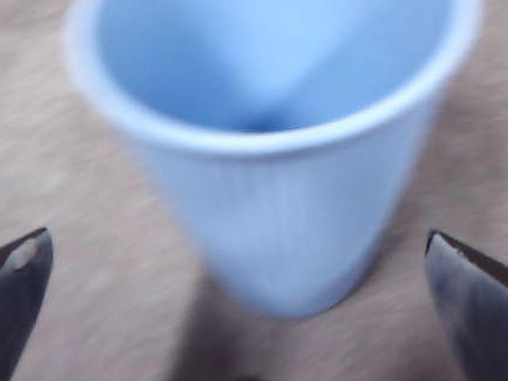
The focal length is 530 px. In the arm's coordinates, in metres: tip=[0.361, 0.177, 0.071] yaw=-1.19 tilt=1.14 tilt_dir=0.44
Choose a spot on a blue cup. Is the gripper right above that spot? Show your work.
Blue cup: at (273, 42)
Spot straight below the gripper: (245, 267)
Gap right in the image ≈ 0.010 m
Gap up in the image ≈ 0.057 m
Image right, in the arm's axes = (cos(yaw), sin(yaw)) = (cos(-1.19), sin(-1.19)) = (0.372, -0.928)
Image up, in the arm's axes = (-sin(yaw), cos(yaw)) = (0.928, 0.372)
Move = gap right * image right + gap up * image up = 0.010 * (0.372, -0.928) + 0.057 * (0.928, 0.372) = (0.057, 0.012) m
Target = tip + move = (0.361, 0.177) + (0.057, 0.012) = (0.418, 0.189) m
Distance to move = sqrt(0.057^2 + 0.012^2) = 0.058 m
Lined up (within 0.02 m)? 0.058 >= 0.02, so no
